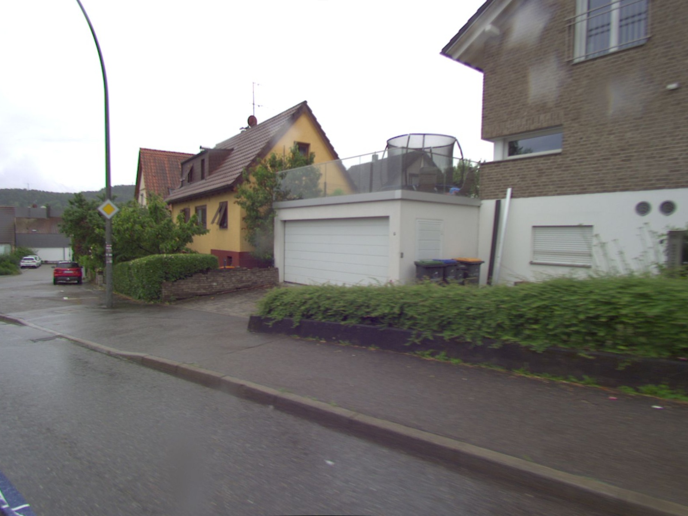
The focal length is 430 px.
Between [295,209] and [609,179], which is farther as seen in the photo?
[295,209]

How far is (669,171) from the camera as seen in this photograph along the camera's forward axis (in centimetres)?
924

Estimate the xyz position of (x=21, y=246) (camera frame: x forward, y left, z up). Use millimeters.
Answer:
(67091, 52124, 1798)

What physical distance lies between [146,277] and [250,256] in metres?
4.78

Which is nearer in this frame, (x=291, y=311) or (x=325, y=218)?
(x=291, y=311)

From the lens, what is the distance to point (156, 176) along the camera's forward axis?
1222 inches

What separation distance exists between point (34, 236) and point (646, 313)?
3273 inches

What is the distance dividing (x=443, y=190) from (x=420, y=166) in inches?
95.3

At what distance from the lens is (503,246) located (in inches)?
461

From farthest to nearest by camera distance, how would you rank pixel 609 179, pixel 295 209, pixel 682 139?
pixel 295 209, pixel 609 179, pixel 682 139

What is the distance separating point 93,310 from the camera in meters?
11.6

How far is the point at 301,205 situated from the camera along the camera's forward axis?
13623 mm

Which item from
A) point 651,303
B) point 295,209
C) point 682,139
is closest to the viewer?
point 651,303

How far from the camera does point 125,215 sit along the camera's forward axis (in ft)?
49.2

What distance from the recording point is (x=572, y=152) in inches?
419

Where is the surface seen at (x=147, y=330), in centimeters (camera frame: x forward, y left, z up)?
(1236, 579, -208)

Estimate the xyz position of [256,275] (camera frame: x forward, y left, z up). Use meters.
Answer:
(14.32, 2.95, -0.57)

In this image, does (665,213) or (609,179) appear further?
(609,179)

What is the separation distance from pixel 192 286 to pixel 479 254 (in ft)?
28.1

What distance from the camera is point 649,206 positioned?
968 cm

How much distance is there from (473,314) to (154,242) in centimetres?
1306

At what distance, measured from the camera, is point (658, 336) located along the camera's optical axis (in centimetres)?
437

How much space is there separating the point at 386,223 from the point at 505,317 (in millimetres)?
6243
